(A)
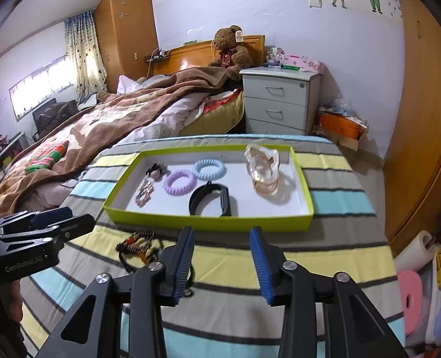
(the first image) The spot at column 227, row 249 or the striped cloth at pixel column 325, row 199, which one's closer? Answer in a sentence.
The spot at column 227, row 249 is closest.
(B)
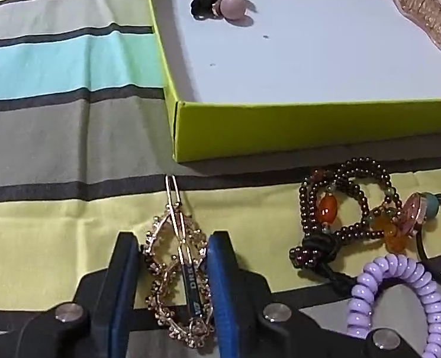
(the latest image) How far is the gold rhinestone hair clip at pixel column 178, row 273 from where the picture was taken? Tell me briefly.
Estimated at 12.4 centimetres.
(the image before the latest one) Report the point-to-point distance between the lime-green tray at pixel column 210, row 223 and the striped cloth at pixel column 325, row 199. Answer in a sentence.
My estimate is 16.9 centimetres.
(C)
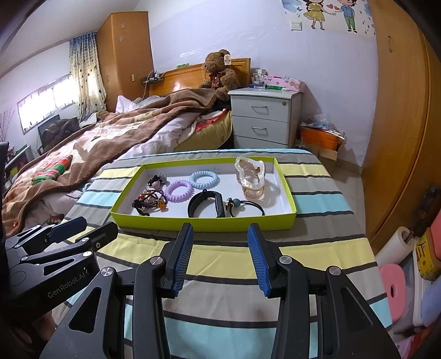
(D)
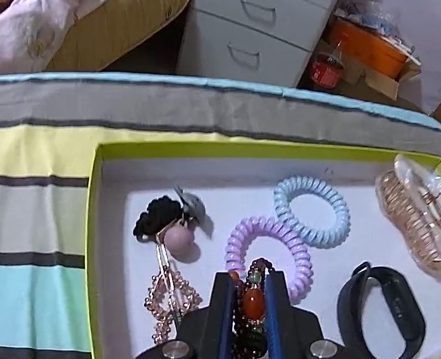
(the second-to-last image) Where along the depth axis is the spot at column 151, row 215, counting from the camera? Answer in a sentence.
That's 26.4 centimetres.
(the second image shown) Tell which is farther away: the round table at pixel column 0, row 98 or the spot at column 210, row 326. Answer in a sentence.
The round table at pixel column 0, row 98 is further.
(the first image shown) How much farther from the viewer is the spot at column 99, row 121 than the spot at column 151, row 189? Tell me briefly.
Just about 53.7 centimetres.
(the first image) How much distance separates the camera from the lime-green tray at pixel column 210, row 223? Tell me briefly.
Somewhere near 20.1 centimetres.
